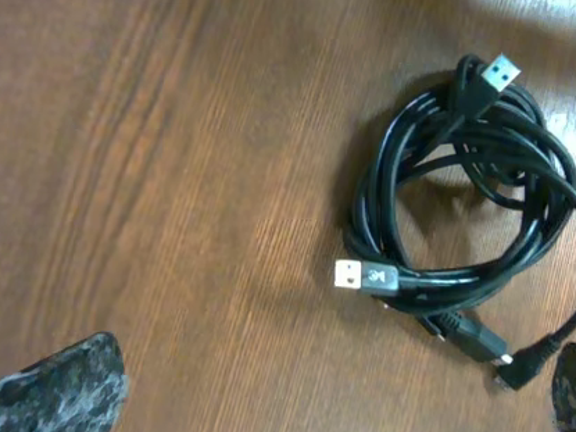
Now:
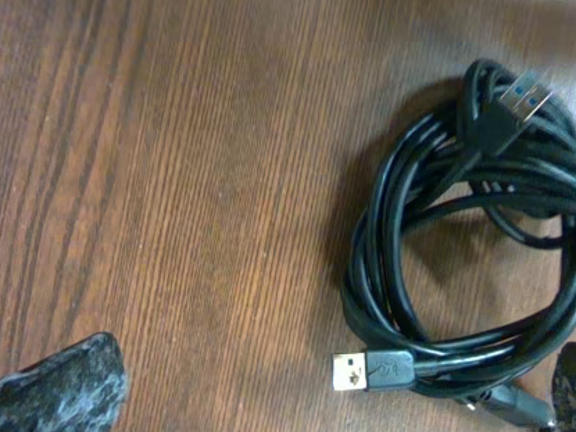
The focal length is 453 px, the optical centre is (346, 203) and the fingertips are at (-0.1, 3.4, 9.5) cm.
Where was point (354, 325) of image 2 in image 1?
[352, 248]
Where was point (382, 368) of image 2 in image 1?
[374, 275]
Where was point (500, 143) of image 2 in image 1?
[480, 108]
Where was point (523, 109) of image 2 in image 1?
[499, 81]
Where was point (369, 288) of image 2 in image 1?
[367, 222]
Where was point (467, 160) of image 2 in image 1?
[452, 123]
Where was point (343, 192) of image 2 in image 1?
[353, 151]
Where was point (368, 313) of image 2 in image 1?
[364, 240]
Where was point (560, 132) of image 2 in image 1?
[528, 118]
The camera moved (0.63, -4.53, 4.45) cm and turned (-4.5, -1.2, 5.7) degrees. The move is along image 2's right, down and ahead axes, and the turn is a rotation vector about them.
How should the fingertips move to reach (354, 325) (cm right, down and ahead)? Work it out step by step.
Same point in image 1: (352, 248)
Lens distortion: small
Corrected for the turn = (352, 248) rotated by (4.5, 1.2, -5.7) degrees = (364, 211)
Shift in y = 211 - 325 = -114 px
Pixels from centre = 211 - 203 = 8 px
Depth = (focal length * move down - pixels from centre * move ahead) / shift = (453 * (-4.53) - 8 * 4.45) / (-114) = (-2052.09 - 35.6) / (-114) = -2087.69 / (-114) = 18.3 cm
Right of the camera = (x - centre x) * depth / focal length = (354 - 346) * 18.3 / 453 = 0.3 cm
Down from the camera = (y - centre y) * depth / focal length = (325 - 203) * 18.3 / 453 = 4.9 cm
Offset = (right, down, depth) - fingertips = (0.3, 4.9, 18.3) - (-0.1, 3.4, 9.5) = (0.4, 1.5, 8.8) cm
Between the fingers? no
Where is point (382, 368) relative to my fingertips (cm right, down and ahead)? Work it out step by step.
Same point in image 1: (374, 275)
Lens distortion: small
Corrected for the turn = (374, 275) rotated by (4.5, 1.2, -5.7) degrees = (388, 235)
Shift in y = 235 - 368 = -133 px
Pixels from centre = 235 - 203 = 32 px
Depth = (focal length * move down - pixels from centre * move ahead) / shift = (453 * (-4.53) - 32 * 4.45) / (-133) = (-2052.09 - 142.4) / (-133) = -2194.49 / (-133) = 16.5 cm
Right of the camera = (x - centre x) * depth / focal length = (382 - 346) * 16.5 / 453 = 1.3 cm
Down from the camera = (y - centre y) * depth / focal length = (368 - 203) * 16.5 / 453 = 6.0 cm
Offset = (right, down, depth) - fingertips = (1.3, 6.0, 16.5) - (-0.1, 3.4, 9.5) = (1.4, 2.6, 7.0) cm
Between the fingers? no
